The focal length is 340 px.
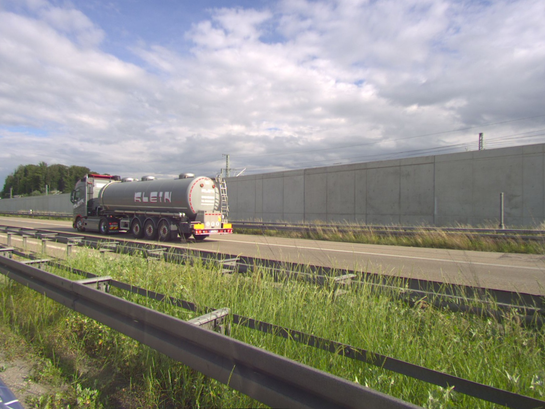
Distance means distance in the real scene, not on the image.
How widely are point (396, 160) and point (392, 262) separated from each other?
50.4 ft

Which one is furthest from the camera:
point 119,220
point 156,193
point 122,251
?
point 119,220

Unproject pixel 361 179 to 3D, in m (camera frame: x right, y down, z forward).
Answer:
(6.58, -1.79, 25.79)

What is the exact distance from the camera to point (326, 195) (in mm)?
27562

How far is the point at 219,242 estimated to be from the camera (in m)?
17.3

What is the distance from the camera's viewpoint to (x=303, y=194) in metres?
28.9

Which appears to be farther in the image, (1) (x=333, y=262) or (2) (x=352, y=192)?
(2) (x=352, y=192)

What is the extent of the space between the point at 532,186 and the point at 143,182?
71.1 ft

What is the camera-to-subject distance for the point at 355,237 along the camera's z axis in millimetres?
19719

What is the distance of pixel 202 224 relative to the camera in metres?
15.1

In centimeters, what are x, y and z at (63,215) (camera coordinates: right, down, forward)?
(-3017, 158, 4731)

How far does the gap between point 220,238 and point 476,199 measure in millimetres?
15618

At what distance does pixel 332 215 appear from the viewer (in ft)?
89.1

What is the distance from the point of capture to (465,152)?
855 inches

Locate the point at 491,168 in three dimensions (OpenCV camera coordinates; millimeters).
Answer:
(12910, -2074, 20873)

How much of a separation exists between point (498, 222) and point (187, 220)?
15.8 m

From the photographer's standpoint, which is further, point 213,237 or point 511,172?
point 511,172

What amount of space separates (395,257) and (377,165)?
14185mm

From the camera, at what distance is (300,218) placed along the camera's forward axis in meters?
29.0

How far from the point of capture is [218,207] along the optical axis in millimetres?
14639

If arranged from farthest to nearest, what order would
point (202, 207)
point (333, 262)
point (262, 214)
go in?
point (262, 214)
point (202, 207)
point (333, 262)

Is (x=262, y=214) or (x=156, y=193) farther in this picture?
(x=262, y=214)

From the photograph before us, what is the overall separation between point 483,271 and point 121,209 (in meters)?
17.9
